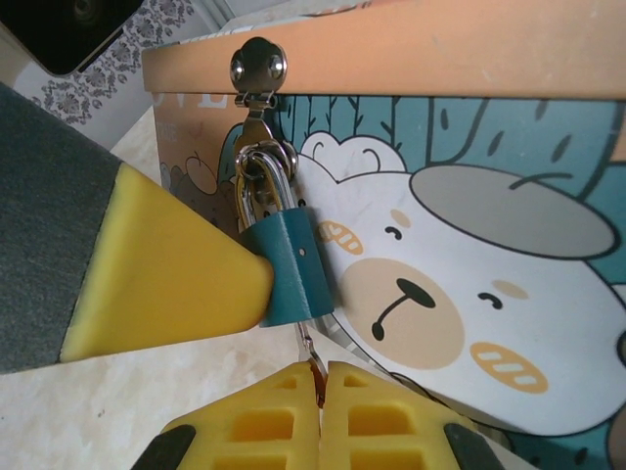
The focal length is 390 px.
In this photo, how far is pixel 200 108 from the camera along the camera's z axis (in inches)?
4.56

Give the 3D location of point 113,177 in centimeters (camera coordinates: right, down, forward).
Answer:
(-3.5, -1.1, 6.7)

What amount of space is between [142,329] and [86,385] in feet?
0.85

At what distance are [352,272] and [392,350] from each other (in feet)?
0.06

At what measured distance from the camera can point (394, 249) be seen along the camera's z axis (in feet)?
0.24

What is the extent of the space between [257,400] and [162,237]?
3.5 cm

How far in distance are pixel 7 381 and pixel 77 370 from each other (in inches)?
3.92

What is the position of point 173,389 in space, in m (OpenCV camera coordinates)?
(-0.083, 0.089, 0.228)

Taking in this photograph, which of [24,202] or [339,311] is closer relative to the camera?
[24,202]

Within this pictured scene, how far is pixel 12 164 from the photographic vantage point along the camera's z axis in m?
0.06

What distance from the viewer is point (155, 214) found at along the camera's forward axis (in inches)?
2.70

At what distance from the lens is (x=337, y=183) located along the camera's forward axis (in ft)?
0.27

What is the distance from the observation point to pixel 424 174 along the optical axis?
6.6cm

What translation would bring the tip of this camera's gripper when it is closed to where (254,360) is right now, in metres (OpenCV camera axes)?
(-0.033, 0.031, 0.117)

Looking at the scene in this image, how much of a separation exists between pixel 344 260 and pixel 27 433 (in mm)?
314

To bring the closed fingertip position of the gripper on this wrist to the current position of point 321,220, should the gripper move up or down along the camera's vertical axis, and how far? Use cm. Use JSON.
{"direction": "up", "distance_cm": 3.9}

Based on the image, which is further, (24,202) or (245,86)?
(245,86)

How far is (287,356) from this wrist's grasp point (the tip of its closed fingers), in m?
0.11

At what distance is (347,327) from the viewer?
0.304 feet

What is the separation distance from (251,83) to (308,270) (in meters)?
0.05

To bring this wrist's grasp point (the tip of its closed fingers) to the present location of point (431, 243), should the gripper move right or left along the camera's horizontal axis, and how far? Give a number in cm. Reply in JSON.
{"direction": "right", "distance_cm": 2.0}

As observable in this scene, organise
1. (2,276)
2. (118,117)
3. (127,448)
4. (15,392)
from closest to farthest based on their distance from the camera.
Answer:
(2,276) < (127,448) < (15,392) < (118,117)

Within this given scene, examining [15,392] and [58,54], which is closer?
[58,54]

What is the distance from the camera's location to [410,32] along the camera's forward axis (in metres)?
0.06

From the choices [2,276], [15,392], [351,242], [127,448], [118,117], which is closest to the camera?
[2,276]

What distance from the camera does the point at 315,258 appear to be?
0.274 feet

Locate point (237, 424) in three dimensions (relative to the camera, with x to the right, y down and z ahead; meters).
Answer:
(-0.014, 0.033, 0.069)
